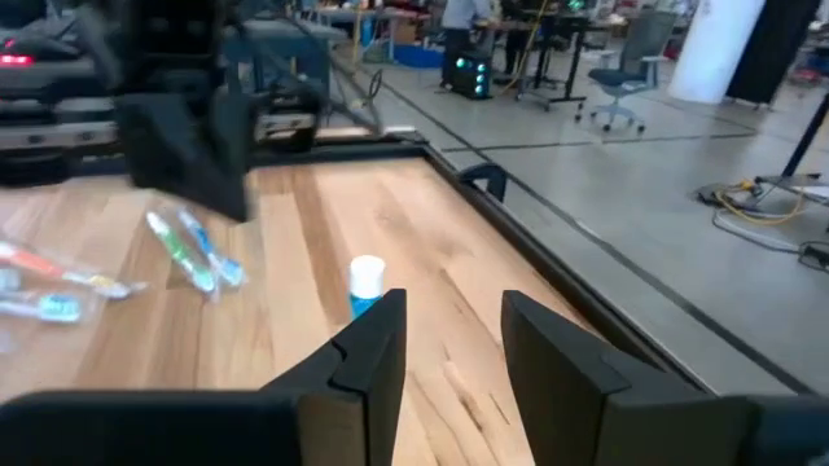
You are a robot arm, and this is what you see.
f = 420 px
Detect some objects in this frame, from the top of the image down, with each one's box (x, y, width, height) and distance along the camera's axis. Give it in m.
1. gray office chair: [588, 12, 89, 120], 3.651 m
2. blue box: [394, 44, 49, 25], 5.856 m
3. black computer tower: [448, 50, 43, 50], 4.725 m
4. packaged toothbrush: [177, 208, 69, 79], 0.407 m
5. packaged toothbrush: [146, 211, 74, 89], 0.401 m
6. packaged toothbrush: [0, 239, 146, 60], 0.379 m
7. blue bottle with white cap: [348, 255, 37, 63], 0.273 m
8. packaged toothbrush: [0, 289, 96, 36], 0.337 m

